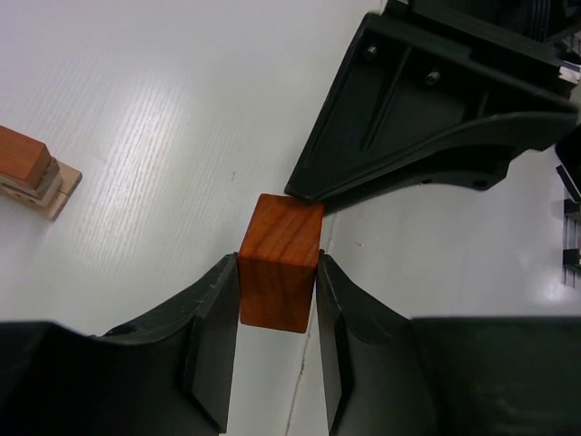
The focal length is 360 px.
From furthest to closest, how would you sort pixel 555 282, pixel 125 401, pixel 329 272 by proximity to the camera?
pixel 555 282, pixel 329 272, pixel 125 401

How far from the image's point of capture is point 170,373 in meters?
0.06

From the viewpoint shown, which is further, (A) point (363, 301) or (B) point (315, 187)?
(B) point (315, 187)

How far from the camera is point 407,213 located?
51.3 centimetres

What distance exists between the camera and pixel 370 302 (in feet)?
0.30

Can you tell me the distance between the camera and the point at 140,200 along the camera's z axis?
361 millimetres

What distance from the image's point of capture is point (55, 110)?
34.0 centimetres

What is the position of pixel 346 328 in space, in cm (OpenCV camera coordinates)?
(1.1, 2.3, 7.3)

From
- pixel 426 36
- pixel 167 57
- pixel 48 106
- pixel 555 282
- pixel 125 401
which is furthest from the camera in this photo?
pixel 555 282

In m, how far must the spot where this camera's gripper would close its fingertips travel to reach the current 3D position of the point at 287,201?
0.03

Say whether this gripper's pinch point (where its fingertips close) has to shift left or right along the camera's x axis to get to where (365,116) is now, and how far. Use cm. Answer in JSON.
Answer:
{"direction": "right", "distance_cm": 3.8}

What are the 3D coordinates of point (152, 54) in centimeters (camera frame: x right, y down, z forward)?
(-15.6, -18.1, 39.0)

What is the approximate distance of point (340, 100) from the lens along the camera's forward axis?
15.9cm

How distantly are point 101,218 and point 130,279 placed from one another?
0.07 meters

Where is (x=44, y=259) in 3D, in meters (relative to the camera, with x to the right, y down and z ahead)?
(-0.225, 0.037, 0.318)

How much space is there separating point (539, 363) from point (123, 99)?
1.365 feet

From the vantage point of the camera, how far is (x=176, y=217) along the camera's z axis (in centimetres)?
37.5

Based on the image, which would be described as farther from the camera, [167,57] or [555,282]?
[555,282]

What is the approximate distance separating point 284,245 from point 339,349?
6.7 centimetres

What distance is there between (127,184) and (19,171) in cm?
12.4

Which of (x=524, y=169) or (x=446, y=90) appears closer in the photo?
(x=446, y=90)

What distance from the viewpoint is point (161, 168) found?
0.38 metres

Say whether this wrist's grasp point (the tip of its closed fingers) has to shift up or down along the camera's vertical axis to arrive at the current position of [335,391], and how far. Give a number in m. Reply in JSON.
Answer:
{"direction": "down", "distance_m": 0.022}

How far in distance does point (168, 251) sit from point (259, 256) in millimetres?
260

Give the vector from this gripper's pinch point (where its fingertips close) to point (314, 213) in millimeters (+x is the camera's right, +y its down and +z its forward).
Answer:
(16, -20, 5)

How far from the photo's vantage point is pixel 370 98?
0.522 feet

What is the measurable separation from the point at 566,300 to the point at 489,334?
2.636 feet
